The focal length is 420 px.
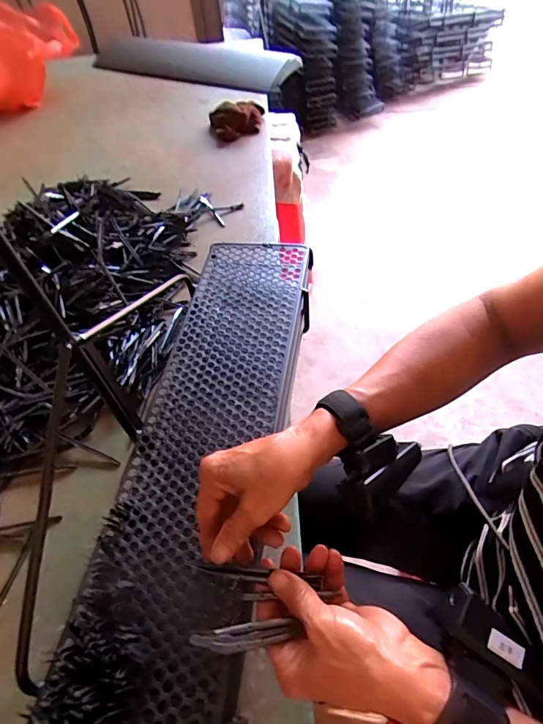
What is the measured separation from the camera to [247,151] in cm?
86.3

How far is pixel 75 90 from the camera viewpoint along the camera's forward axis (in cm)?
107.0

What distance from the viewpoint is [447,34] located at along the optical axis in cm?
173.8

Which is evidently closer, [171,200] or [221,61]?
[171,200]

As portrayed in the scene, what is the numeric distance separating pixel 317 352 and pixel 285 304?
78.3 cm

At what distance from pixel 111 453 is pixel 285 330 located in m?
0.26

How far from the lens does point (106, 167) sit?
2.891 ft

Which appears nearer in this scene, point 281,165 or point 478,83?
point 281,165

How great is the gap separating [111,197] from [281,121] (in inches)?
21.14

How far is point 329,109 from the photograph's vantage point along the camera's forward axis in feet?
5.45

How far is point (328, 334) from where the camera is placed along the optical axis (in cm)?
130.6

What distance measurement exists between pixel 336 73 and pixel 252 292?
1.42 metres

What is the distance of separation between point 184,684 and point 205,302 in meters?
0.39

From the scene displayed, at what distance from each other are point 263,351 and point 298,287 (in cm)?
10.3

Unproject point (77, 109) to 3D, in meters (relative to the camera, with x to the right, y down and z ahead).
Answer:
(-0.476, -0.622, 1.030)

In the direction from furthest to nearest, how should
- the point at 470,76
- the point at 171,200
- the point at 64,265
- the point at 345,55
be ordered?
the point at 470,76 → the point at 345,55 → the point at 171,200 → the point at 64,265

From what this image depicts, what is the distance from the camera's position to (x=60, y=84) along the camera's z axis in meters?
1.09

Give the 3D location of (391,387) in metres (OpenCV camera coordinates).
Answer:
(0.096, 0.021, 0.336)

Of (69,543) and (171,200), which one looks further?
(171,200)

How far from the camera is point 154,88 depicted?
101.5cm

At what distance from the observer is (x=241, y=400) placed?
44.6cm

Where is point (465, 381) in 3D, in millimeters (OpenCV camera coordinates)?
(170, 17, 368)

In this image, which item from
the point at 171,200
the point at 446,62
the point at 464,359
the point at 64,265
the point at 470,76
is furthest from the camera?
the point at 470,76
